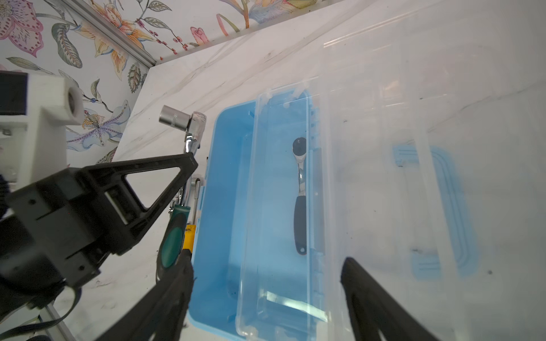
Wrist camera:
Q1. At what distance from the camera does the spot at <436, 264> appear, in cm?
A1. 18.8 centimetres

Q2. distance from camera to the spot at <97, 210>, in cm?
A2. 13.4 centimetres

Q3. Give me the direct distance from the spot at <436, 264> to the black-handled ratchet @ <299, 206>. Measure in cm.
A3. 14.7 centimetres

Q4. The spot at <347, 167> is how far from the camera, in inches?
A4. 10.1 inches

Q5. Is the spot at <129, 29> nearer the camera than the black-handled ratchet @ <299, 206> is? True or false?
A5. false

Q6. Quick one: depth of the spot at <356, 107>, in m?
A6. 0.277 metres

